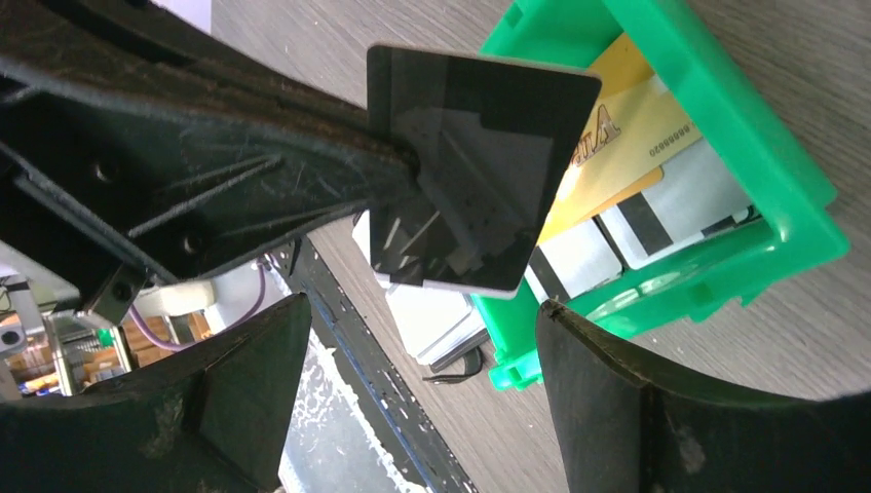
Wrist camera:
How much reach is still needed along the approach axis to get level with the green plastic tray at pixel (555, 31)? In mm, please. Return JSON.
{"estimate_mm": 86}
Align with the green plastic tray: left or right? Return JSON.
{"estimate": "right"}
